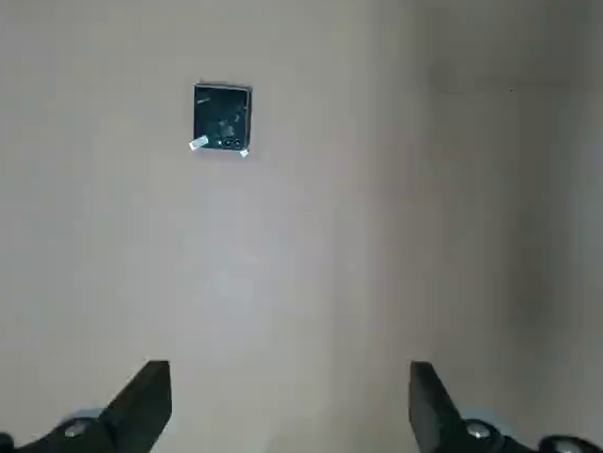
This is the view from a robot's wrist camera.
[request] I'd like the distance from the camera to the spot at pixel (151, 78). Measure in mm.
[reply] ~571mm
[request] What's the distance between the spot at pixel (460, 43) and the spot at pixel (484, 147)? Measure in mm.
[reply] ~142mm
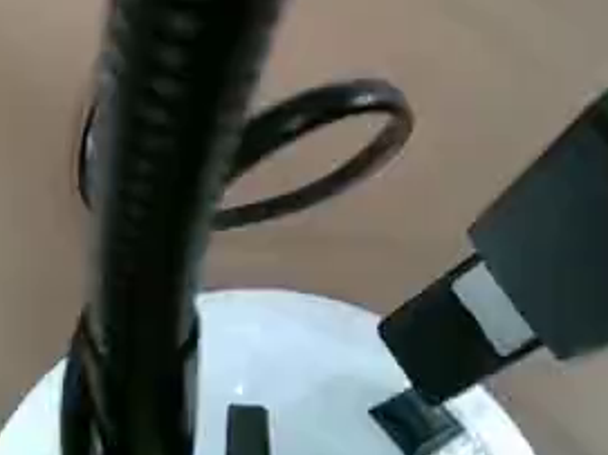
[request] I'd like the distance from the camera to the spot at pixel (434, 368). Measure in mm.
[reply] ~179mm
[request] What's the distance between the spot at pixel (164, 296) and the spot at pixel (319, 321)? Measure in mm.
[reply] ~162mm
